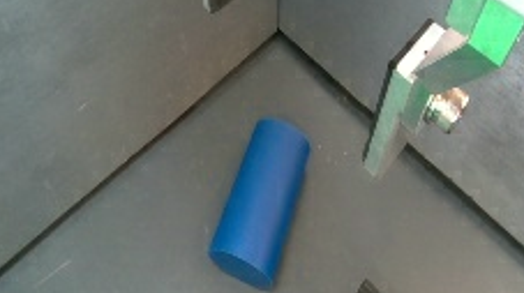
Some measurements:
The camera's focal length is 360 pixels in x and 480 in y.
So how far away from us is the peg in this picture? Use a full sentence. Answer: The depth at the peg is 0.279 m.
To grasp the peg, what opening width is needed? Use a full sentence. Answer: The estimated width of the peg is 0.051 m.
